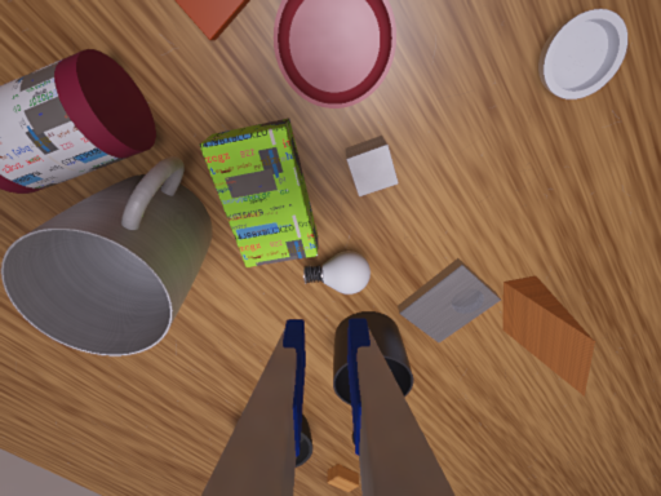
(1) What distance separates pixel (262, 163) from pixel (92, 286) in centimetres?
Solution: around 17 centimetres
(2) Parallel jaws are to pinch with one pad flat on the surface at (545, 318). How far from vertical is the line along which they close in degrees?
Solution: around 70°
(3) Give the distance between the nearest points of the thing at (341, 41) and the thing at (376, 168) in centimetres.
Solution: around 3 centimetres
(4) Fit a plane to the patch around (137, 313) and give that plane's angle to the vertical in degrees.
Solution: around 1°
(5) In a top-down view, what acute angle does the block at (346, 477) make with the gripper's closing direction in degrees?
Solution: around 40°
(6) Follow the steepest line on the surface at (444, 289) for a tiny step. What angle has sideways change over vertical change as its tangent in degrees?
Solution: around 89°
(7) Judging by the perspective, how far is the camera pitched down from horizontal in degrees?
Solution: around 60°
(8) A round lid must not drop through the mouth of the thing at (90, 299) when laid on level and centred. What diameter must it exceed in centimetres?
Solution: around 10 centimetres
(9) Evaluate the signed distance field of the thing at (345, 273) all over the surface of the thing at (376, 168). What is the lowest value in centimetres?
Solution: around 6 centimetres
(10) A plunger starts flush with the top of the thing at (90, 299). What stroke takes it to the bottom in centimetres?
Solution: around 10 centimetres
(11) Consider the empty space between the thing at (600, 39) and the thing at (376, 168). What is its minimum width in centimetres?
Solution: around 11 centimetres
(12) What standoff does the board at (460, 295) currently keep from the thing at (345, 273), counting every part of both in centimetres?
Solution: around 6 centimetres
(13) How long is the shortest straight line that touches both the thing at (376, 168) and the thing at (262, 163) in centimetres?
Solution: around 4 centimetres
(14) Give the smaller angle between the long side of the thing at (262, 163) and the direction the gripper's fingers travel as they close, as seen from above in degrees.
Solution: around 79°
